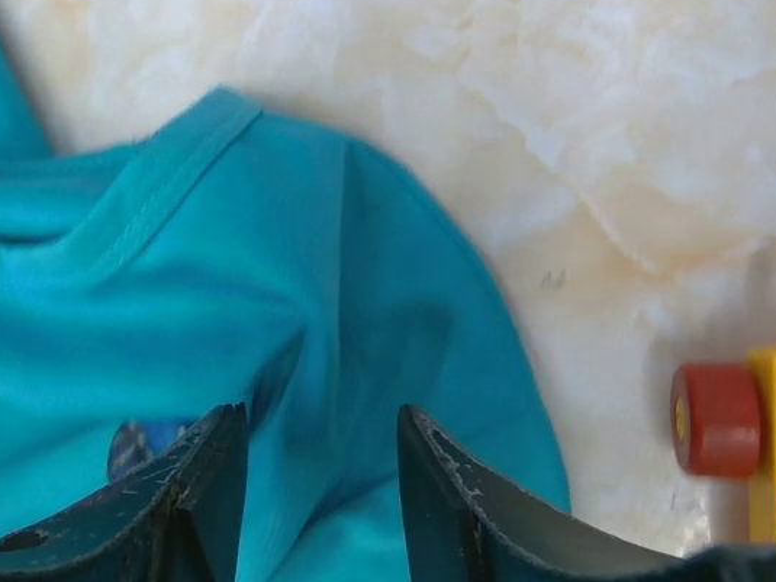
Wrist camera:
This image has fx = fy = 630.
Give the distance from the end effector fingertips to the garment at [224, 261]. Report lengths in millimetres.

43mm in a straight line.

